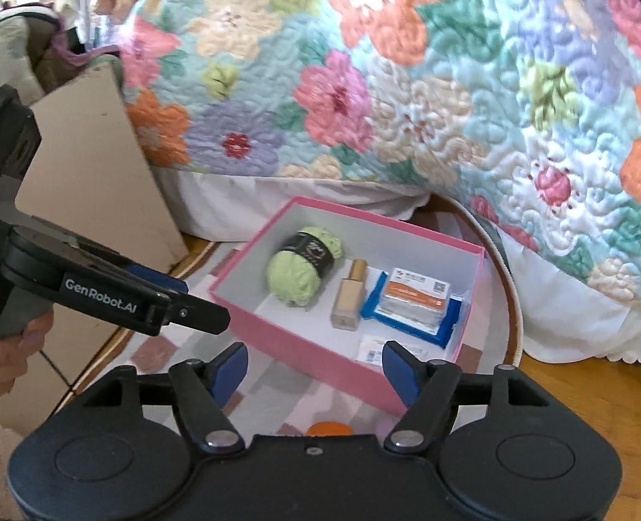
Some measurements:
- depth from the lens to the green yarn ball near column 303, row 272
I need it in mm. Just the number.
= 415
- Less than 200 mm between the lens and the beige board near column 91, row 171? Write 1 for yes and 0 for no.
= 0
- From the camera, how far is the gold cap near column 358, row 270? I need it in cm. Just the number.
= 44.7
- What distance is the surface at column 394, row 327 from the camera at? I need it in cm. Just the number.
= 40.3
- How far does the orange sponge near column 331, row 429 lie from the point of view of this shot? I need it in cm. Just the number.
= 30.8
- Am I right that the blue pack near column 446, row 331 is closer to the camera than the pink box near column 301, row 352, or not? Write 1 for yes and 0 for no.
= 0
